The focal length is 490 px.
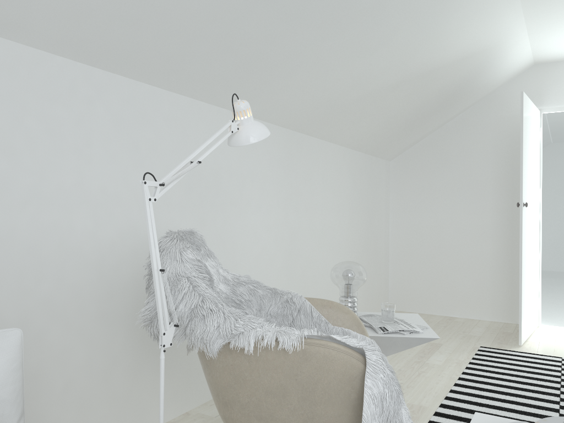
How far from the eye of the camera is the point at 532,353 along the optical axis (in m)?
3.66

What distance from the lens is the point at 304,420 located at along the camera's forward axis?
1.41 meters

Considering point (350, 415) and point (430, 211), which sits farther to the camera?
point (430, 211)

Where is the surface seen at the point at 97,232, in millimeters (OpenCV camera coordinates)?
(-770, 86, 2035)

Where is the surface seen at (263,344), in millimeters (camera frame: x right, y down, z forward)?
(-50, 362, 1329)

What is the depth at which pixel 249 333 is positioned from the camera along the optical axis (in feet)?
4.45

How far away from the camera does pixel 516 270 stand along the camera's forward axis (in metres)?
4.71

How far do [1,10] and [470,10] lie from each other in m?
2.66

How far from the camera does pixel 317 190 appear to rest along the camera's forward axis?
382cm

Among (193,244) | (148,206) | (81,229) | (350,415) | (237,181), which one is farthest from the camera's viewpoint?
(237,181)

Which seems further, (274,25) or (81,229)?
(274,25)

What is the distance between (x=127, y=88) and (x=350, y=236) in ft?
8.81

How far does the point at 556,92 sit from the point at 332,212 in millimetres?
2469

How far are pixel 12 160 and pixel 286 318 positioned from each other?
1163 mm

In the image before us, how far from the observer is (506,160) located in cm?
477

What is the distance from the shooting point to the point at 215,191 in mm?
2710

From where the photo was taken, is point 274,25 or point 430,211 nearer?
point 274,25

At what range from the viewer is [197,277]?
1.53 metres

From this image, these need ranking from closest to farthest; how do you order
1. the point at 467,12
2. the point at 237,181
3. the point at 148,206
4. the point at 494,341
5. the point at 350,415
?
the point at 148,206 < the point at 350,415 < the point at 237,181 < the point at 467,12 < the point at 494,341

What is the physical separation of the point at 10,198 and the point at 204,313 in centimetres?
85

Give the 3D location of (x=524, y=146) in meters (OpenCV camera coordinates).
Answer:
(1.95, -0.52, 3.92)

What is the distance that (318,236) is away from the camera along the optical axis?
384cm

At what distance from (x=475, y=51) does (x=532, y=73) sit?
1327 mm
